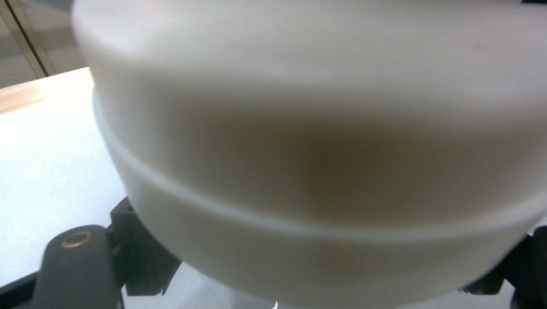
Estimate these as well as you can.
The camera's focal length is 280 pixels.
What's the distance from my viewpoint to the point at (74, 205)?
Options: 15.1 cm | 7.9 cm
Answer:
15.1 cm
Could you estimate how much farther the point at (66, 83) is from the camera than the point at (88, 162)?
Options: 6.5 cm | 11.6 cm | 3.7 cm
Answer:
11.6 cm
How far is the point at (53, 149) from me, looking through this camera?
Options: 18.3 cm | 165.3 cm | 38.1 cm | 79.3 cm
Answer:
18.3 cm
Which lies at the greater depth: the point at (43, 162) or the point at (21, 19)?
Options: the point at (43, 162) | the point at (21, 19)
Answer:
the point at (21, 19)
Estimate depth: the point at (48, 95).
Options: 79.2 cm | 27.3 cm | 134.9 cm | 46.5 cm
Answer:
27.3 cm
What distance separates the point at (48, 95) from the point at (53, 149)?
Options: 3.3 cm | 13.0 cm | 1.7 cm | 6.5 cm
Answer:
13.0 cm
